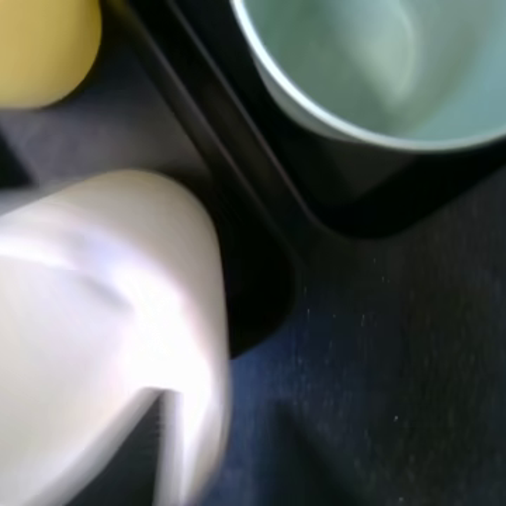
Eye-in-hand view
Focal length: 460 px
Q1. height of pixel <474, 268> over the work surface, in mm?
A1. 0 millimetres

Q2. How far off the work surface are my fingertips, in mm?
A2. 76 millimetres

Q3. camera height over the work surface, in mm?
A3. 167 millimetres

